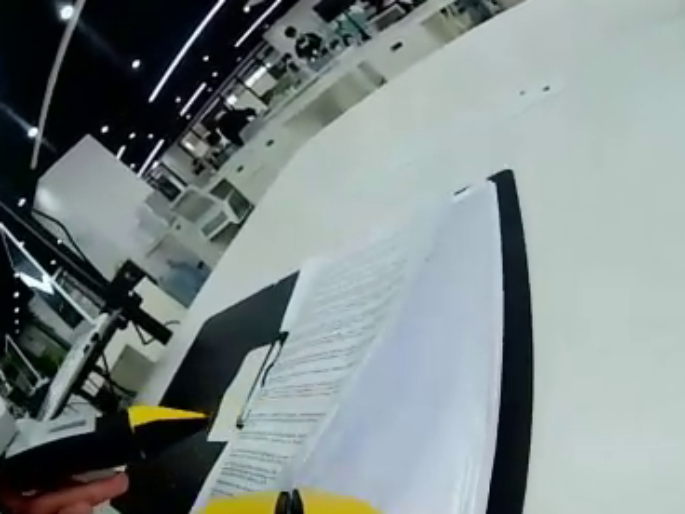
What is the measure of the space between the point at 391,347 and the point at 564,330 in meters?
0.107

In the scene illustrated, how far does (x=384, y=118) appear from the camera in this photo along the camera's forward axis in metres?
0.705

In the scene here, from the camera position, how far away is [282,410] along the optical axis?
26.2 cm

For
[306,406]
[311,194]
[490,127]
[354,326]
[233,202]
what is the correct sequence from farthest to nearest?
[233,202]
[311,194]
[490,127]
[354,326]
[306,406]

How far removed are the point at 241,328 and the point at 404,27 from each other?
2.422 metres

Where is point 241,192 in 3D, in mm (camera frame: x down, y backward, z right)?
(-525, -3041, -788)

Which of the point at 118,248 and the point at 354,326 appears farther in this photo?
the point at 118,248

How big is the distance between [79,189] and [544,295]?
5014 mm

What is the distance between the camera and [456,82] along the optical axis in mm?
568

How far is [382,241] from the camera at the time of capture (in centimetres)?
34.4

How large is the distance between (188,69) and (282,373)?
6016 mm

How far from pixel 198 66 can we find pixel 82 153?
7.067 feet

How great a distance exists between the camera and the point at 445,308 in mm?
230

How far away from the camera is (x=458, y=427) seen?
159 mm

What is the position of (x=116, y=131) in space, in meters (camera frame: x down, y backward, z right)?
(-2.004, -4.949, -3.215)

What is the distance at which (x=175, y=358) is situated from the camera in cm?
56.9

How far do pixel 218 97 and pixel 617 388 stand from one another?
6.048 m

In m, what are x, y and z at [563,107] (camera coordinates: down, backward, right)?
(-0.145, -0.306, 0.206)

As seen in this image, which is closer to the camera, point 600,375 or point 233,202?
point 600,375

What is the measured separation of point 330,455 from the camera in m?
0.198

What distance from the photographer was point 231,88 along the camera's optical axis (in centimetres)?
537.7

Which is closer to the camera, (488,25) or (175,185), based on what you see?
(488,25)

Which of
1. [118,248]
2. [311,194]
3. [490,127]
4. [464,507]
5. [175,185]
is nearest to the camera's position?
[464,507]
